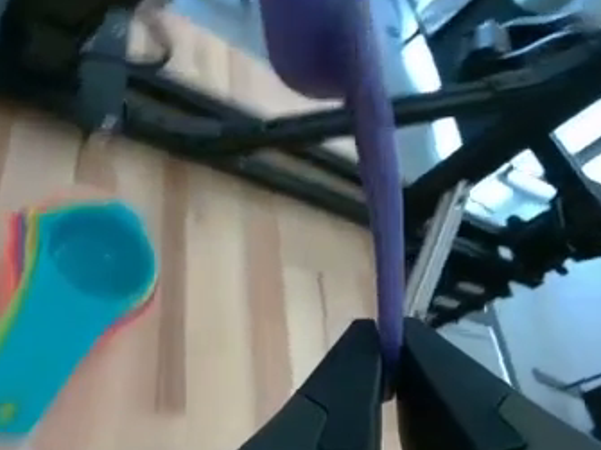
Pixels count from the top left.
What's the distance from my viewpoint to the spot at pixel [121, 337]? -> About 385 millimeters.
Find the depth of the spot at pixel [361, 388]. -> About 75 millimeters.
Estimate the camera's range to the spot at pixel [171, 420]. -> About 375 millimeters.
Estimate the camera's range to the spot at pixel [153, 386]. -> About 380 millimeters.
